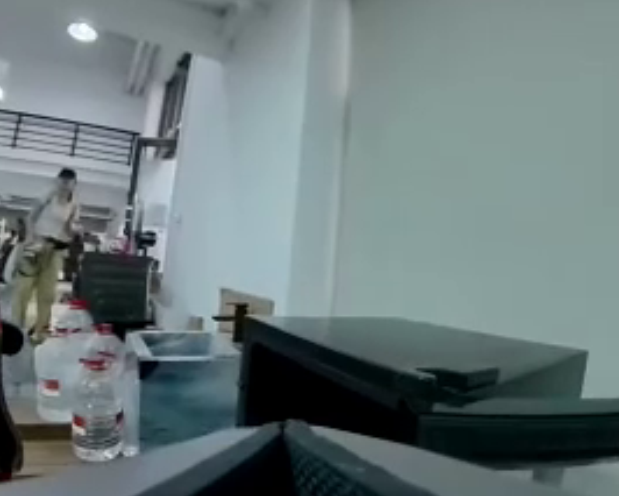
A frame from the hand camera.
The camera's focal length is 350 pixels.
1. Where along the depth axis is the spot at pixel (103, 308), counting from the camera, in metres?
Its depth is about 2.009 m.
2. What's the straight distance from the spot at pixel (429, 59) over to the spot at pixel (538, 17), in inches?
15.1 in
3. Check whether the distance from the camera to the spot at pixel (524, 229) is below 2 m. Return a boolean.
true
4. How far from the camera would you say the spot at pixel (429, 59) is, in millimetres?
I'd say 1084 mm.
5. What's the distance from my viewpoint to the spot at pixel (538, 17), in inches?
The spot at pixel (538, 17) sits about 30.1 in away.
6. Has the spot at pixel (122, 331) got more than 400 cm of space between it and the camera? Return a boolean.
false
